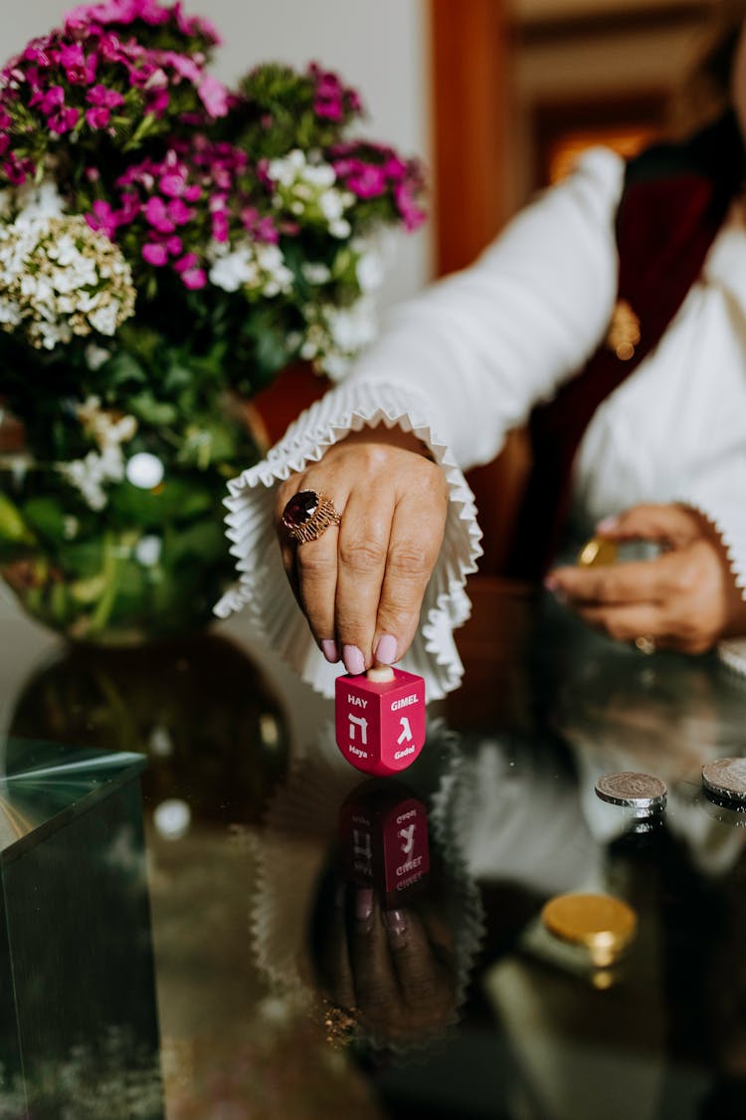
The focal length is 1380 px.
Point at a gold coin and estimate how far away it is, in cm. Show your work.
Position in the image: (592, 923)
Edges: (544, 908), (633, 937)
Apparent size = √((633 − 544)² + (937 − 908)²) = 94 px
Physical size ≈ 3.7 cm
Depth = focal length × physical size ÷ apparent size = 1380 × 3.7 ÷ 94 = 54.3 cm
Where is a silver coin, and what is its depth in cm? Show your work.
Position in the image: (632, 789)
Edges: (596, 785), (666, 793)
Apparent size = √((666 − 596)² + (793 − 785)²) = 70 px
Physical size ≈ 3.3 cm
Depth = focal length × physical size ÷ apparent size = 1380 × 3.3 ÷ 70 = 65.1 cm
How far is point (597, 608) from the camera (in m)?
0.81
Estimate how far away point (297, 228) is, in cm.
80.5
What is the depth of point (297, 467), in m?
0.67
